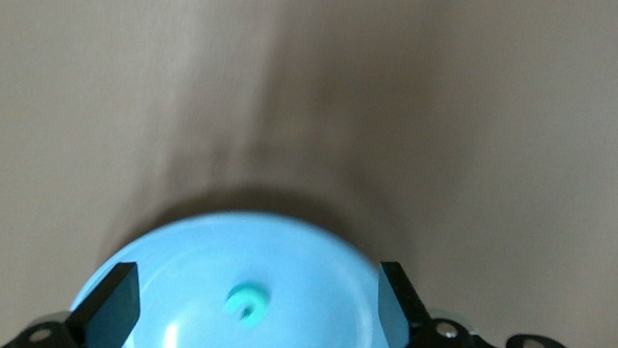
How far is the blue plate at (246, 287) in front of your fingers, counting only the gripper's forward direction?
a) 29.0 centimeters
b) 7.3 centimeters
c) 14.5 centimeters
d) 3.7 centimeters
=> b)
Figure out if the end effector must move up or down in its own image frame to point at the blue plate at (246, 287).
a) up
b) down
=> b)
How far to the side of the end effector does the blue plate at (246, 287) lie?
=> 1.3 centimeters left.
